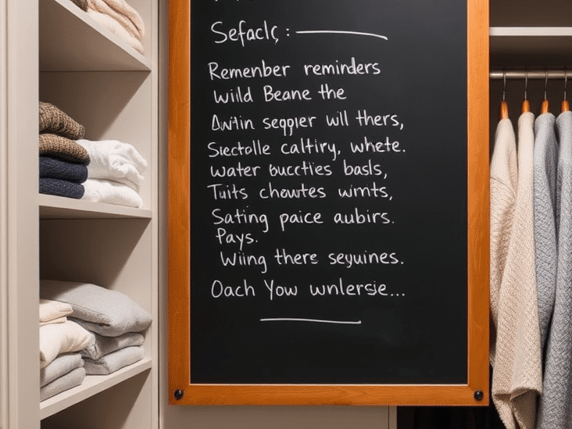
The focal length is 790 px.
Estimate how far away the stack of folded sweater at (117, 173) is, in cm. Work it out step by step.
Edges: (113, 139), (113, 204)
True span ≈ 13.0 cm
Apparent span = 204 - 139 = 65 px
Depth = focal length × true span / apparent span = 790 × 13.0 / 65 = 158.0 cm
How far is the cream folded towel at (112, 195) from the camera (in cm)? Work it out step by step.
Edges: (83, 188), (141, 197)
True span ≈ 11.8 cm
Apparent span = √((141 - 83)² + (197 - 188)²) = 59 px
Depth = focal length × true span / apparent span = 790 × 11.8 / 59 = 158.0 cm
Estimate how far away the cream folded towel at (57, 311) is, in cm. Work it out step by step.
Edges: (39, 312), (72, 312)
True span ≈ 6.1 cm
Apparent span = 72 - 39 = 33 px
Depth = focal length × true span / apparent span = 790 × 6.1 / 33 = 146.0 cm
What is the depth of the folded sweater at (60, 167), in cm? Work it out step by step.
Edges: (39, 166), (87, 173)
True span ≈ 8.8 cm
Apparent span = √((87 - 39)² + (173 - 166)²) = 49 px
Depth = focal length × true span / apparent span = 790 × 8.8 / 49 = 141.9 cm
